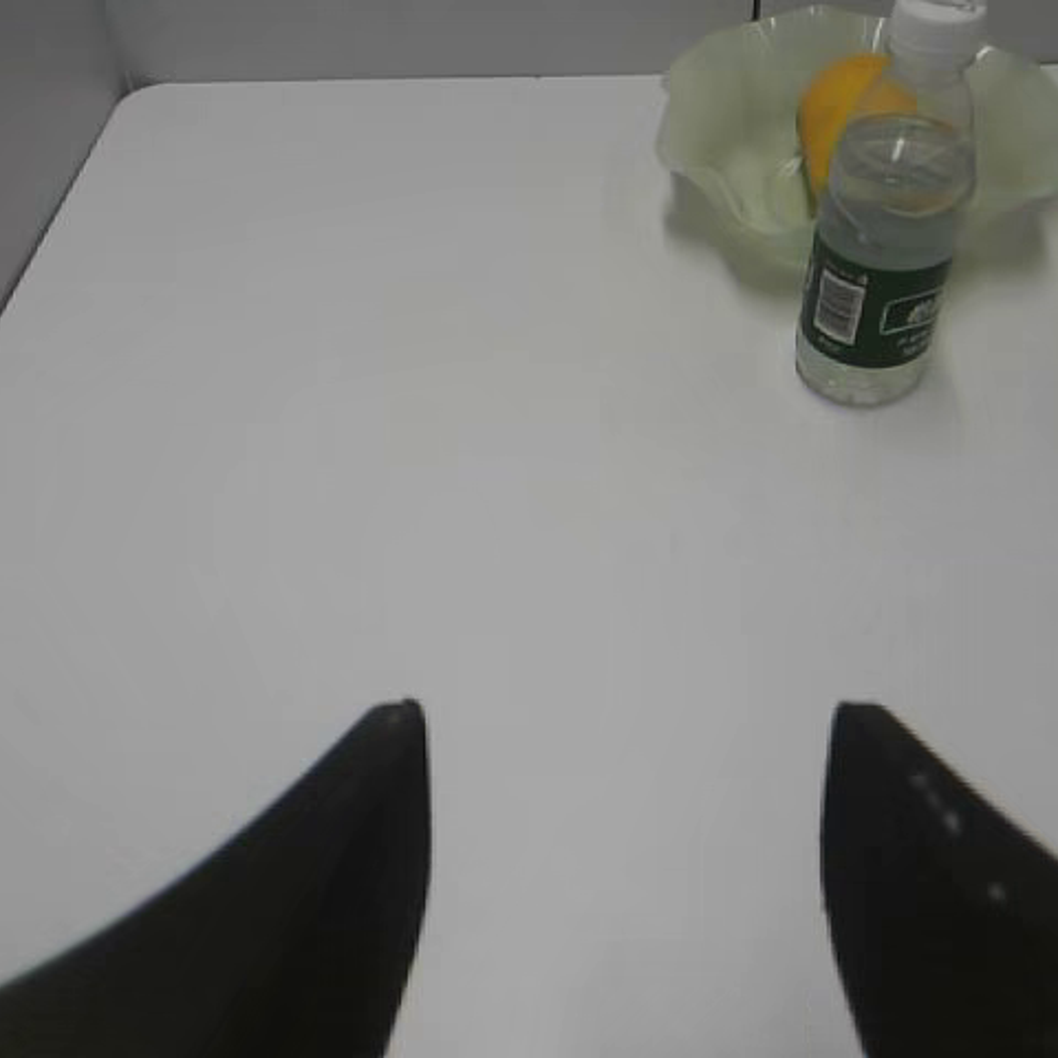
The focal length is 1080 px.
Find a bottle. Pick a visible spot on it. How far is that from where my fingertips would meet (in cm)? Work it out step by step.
Where the fingertips would meet: pixel (624, 811), depth ≈ 12.0 cm
Bottle: pixel (900, 186), depth ≈ 40.8 cm
Ahead = object depth - fingertip depth = 40.8 - 12.0 = 28.8 cm
Right of the fingertips ≈ 11.0 cm
Down from the fingertips ≈ -15.0 cm
Total distance = sqrt(ahead^2 + right^2 + down^2) = sqrt(28.8^2 + 11.0^2 + (-15.0)^2) = 34.3 cm
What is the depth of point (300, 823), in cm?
9.0
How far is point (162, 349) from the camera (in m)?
0.52
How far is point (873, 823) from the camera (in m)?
0.10
